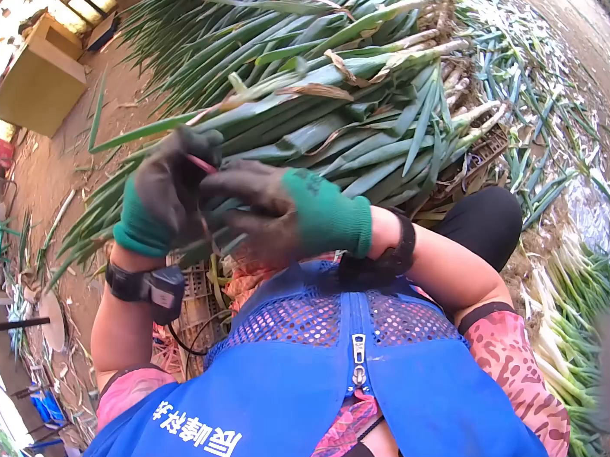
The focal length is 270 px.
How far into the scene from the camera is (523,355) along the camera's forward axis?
6.54 inches

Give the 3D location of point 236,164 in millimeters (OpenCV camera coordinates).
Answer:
(-74, -69, 276)

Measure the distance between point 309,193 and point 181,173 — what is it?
0.537 ft

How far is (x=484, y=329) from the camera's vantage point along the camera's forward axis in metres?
0.21

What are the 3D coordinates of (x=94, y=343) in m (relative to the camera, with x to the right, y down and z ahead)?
(-0.260, 0.139, 0.228)

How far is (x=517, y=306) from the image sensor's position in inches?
23.17

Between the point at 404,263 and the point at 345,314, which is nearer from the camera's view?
the point at 345,314

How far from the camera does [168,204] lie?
0.24m

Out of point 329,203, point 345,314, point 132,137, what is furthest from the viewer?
point 132,137

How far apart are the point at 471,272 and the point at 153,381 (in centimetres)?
35.4

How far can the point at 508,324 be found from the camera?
20.2 centimetres

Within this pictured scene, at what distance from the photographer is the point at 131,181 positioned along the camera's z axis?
0.725 feet

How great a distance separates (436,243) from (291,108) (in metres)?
0.25

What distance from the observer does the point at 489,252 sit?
0.34 metres

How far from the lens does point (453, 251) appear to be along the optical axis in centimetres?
25.8

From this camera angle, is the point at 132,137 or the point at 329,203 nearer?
the point at 329,203

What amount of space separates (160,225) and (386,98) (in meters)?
0.45

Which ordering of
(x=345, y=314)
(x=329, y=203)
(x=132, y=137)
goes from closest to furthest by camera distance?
(x=345, y=314) < (x=329, y=203) < (x=132, y=137)

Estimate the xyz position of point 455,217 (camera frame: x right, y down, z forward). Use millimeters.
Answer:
(309, -27, 481)

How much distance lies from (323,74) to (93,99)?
1608 mm

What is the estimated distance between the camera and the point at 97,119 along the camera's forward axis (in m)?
0.30

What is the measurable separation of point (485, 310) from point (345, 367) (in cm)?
17.9
